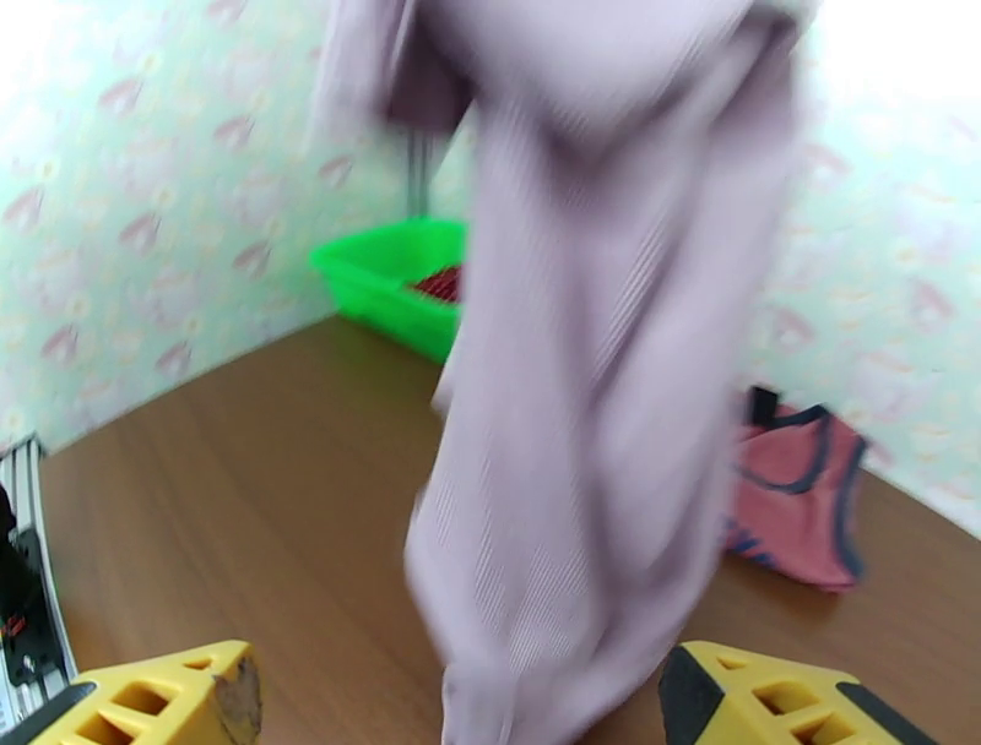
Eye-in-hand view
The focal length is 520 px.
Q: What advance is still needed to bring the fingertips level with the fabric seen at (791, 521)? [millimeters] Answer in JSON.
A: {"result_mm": 224}
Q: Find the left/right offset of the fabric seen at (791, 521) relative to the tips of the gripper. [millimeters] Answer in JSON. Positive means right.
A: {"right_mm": 266}
